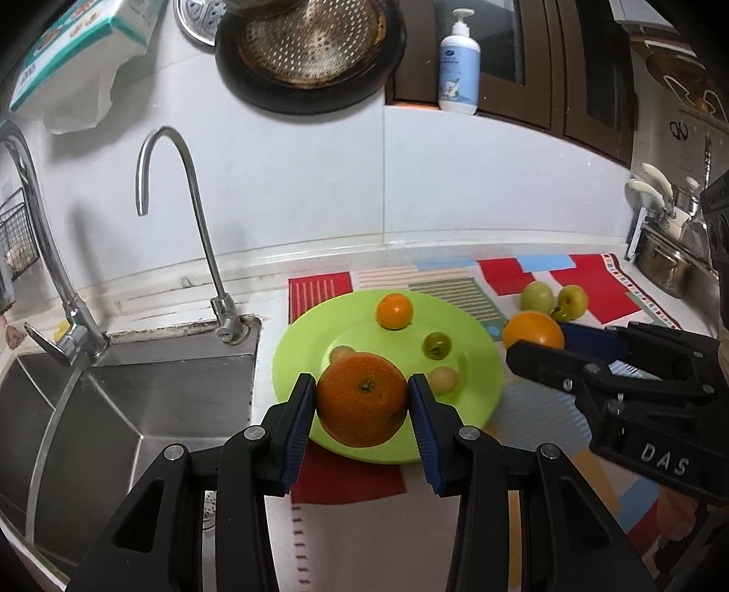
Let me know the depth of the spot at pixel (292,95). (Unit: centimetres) 24.0
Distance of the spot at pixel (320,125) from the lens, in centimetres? 29.2
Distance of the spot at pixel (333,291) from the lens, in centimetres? 36.7
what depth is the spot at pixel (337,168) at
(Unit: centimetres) 33.0
